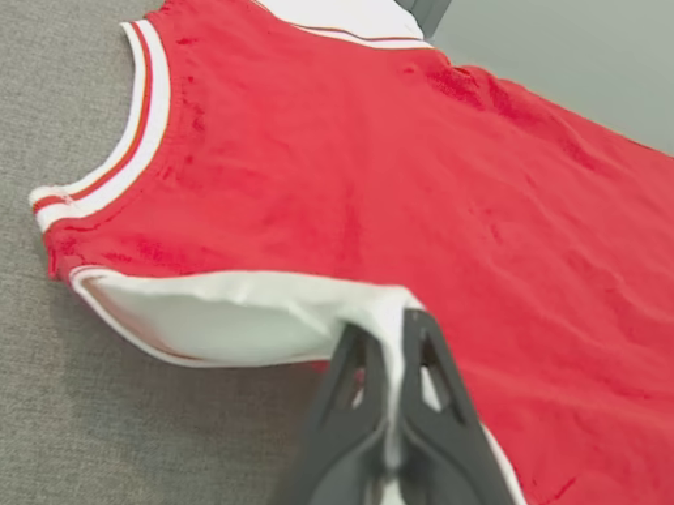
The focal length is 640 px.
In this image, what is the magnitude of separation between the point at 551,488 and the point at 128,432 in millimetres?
157

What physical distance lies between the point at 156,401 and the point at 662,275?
0.282 meters

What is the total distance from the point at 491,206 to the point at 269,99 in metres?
0.127

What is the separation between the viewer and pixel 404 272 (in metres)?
0.279

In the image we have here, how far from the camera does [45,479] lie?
185mm

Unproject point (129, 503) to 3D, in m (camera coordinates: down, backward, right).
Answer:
(0.075, -0.189, -0.062)

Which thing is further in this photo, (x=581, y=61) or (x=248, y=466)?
(x=581, y=61)

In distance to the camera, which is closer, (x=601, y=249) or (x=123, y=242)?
(x=123, y=242)

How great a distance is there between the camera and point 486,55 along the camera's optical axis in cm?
80.2

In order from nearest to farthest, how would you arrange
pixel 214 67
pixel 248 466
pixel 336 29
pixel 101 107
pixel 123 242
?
1. pixel 248 466
2. pixel 123 242
3. pixel 101 107
4. pixel 214 67
5. pixel 336 29

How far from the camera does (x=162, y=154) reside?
0.277 meters

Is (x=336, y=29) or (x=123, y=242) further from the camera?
(x=336, y=29)

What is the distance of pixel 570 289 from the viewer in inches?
12.43

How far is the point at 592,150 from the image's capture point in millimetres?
418

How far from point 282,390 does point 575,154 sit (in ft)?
0.913

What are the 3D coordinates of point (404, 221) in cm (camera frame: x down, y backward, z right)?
(-1.5, -30.0, 3.2)

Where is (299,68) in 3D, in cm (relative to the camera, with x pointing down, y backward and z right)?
(-10.0, -35.5, -2.0)

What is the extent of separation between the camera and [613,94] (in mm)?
844

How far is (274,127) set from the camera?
1.024 ft

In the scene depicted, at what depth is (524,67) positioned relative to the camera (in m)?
0.813

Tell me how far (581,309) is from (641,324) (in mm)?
35

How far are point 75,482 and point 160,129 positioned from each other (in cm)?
15.6

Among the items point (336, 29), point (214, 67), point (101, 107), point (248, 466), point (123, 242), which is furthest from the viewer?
point (336, 29)
